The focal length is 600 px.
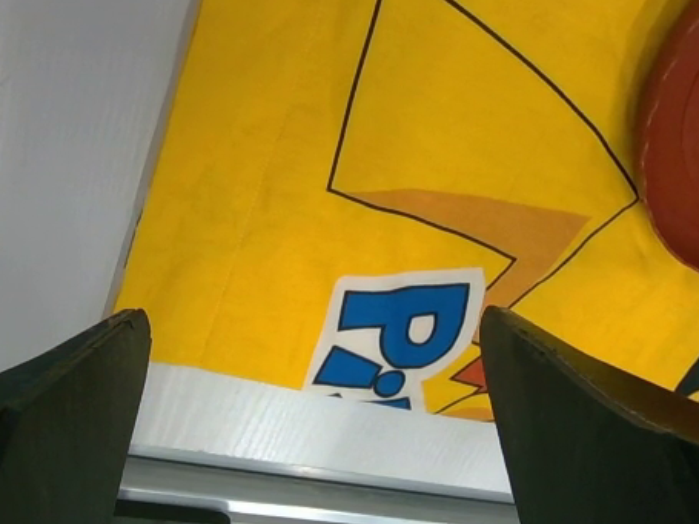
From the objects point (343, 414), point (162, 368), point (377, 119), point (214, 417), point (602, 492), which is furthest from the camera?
point (343, 414)

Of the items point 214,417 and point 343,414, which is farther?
point 343,414

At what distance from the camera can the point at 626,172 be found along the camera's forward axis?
0.949ft

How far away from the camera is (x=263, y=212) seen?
0.253 m

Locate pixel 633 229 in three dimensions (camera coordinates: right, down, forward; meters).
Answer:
(0.141, -0.016, 0.307)

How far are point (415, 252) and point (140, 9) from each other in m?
0.155

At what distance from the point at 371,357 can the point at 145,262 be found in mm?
122

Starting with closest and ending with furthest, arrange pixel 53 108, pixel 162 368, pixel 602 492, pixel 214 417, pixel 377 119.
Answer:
pixel 602 492
pixel 53 108
pixel 377 119
pixel 162 368
pixel 214 417

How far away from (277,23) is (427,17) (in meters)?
0.059

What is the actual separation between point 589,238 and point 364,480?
18.3 centimetres

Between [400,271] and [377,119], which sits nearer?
[377,119]

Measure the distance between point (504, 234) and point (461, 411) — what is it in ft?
0.356

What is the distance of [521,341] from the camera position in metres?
0.122

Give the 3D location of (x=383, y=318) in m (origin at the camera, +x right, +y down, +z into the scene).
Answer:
(0.016, 0.027, 0.294)

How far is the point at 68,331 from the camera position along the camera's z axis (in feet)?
0.842

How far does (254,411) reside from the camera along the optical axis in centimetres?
30.5

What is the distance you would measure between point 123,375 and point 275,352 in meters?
0.163

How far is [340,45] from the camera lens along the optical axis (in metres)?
0.228

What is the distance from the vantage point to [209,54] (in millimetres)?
217

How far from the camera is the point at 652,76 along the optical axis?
261mm

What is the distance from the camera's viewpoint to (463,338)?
12.38 inches

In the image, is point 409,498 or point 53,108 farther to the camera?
point 409,498

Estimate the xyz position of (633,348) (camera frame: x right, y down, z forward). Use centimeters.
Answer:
(15.9, 4.8, 34.8)
